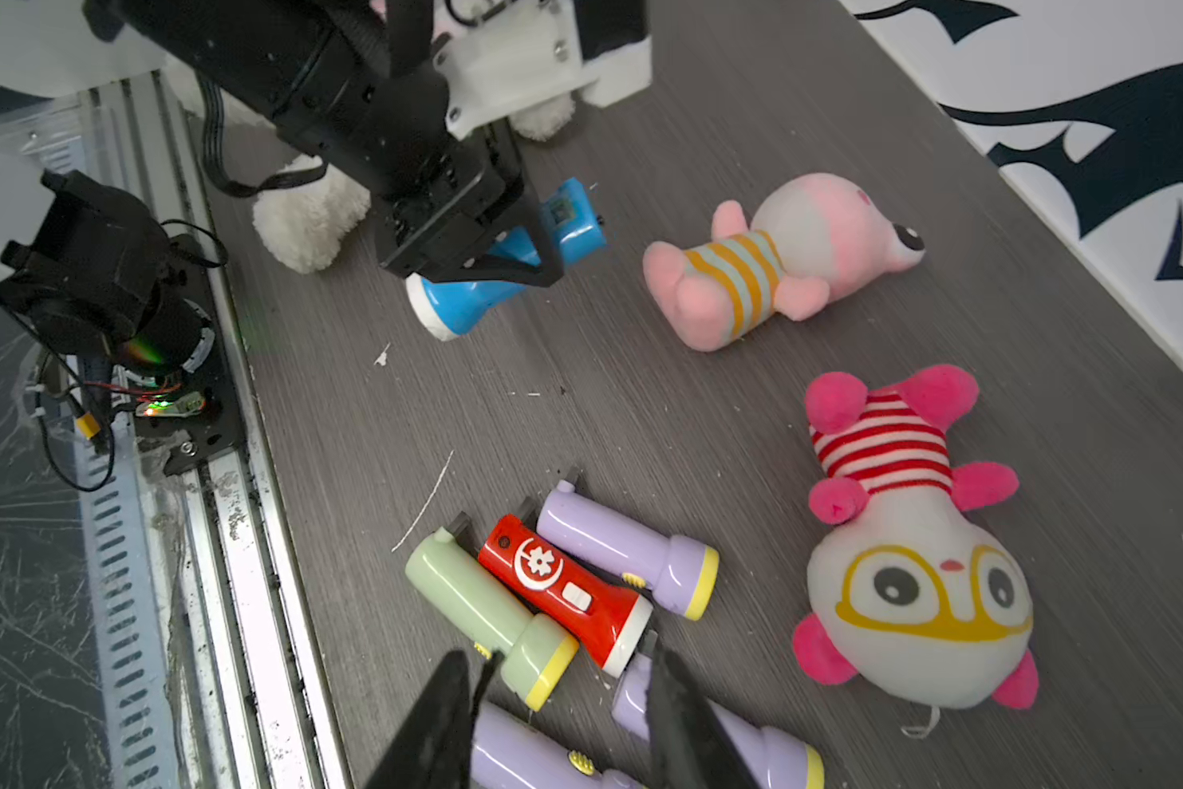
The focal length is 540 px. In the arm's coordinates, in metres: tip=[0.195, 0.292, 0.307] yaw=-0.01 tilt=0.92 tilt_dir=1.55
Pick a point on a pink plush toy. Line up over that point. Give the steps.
Pink plush toy: at (817, 243)
Spot straight below the gripper: (573, 661)
Gap right in the picture ≈ 0.174 m
Gap up in the picture ≈ 0.253 m
Picture right, in the arm's axes = (cos(yaw), sin(yaw)) = (cos(-0.01), sin(-0.01)) = (1.000, -0.010)
Picture up, in the arm's axes = (-sin(yaw), cos(yaw)) = (0.010, 1.000)
Move = gap right × picture right + gap up × picture up = 0.174 × (1.000, -0.010) + 0.253 × (0.010, 1.000) = (0.177, 0.251) m
Goal = tip + move = (0.195, 0.292) + (0.177, 0.251) = (0.372, 0.543) m
Distance to move = √(0.177² + 0.251²) = 0.307 m
Lined up before moving (within 0.02 m)? 0.307 ≥ 0.02, so no
